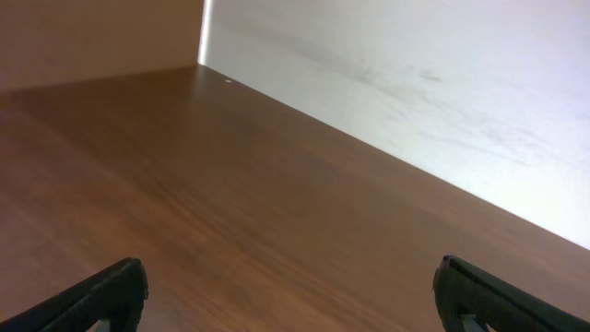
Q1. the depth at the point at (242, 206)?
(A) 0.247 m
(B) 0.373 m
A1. (B) 0.373 m

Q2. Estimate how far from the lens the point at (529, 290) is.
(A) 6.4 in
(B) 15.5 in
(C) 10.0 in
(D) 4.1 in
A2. (B) 15.5 in

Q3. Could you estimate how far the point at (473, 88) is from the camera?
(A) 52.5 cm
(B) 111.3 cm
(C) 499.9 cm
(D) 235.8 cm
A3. (A) 52.5 cm

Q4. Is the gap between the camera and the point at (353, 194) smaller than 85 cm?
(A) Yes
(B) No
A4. (A) Yes

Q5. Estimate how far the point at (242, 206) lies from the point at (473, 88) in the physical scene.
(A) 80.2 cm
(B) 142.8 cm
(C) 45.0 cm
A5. (C) 45.0 cm

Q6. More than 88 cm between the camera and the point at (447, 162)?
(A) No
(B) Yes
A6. (A) No

